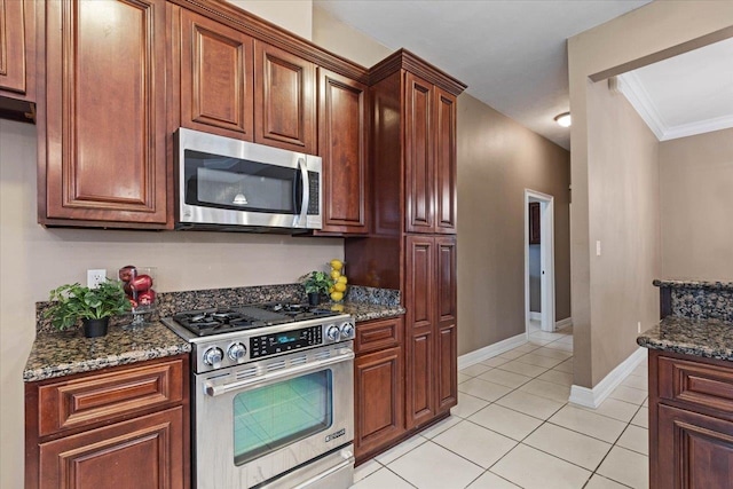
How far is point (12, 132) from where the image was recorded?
1628mm

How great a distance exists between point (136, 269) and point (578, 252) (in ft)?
10.5

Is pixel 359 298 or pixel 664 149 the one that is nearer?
pixel 359 298

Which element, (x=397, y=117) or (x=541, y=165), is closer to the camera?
(x=397, y=117)

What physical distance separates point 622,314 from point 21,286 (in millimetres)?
4683

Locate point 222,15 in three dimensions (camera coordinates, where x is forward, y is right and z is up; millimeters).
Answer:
(1897, -762, 1214)

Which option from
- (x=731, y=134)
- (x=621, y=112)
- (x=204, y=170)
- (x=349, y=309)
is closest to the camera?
(x=204, y=170)

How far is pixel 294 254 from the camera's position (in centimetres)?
258

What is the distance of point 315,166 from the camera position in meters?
2.21

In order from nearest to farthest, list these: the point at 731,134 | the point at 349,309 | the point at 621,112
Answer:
the point at 349,309 → the point at 621,112 → the point at 731,134

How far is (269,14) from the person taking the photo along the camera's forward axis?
2.29 metres

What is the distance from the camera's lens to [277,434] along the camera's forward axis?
1.75m

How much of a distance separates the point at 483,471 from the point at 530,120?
4.35m

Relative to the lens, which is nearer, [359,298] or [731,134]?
[359,298]

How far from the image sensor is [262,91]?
2.05 metres

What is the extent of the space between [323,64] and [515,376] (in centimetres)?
338

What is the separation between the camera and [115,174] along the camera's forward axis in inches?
63.8

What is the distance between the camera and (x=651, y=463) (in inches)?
57.3

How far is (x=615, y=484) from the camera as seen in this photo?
6.45 ft

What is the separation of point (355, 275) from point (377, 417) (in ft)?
3.21

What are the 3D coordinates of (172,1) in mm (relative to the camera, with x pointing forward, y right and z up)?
(1757, -953, 1192)

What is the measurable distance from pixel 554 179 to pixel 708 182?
1.97 meters

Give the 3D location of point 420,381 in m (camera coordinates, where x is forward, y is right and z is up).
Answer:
(2.48, 0.38, -0.95)
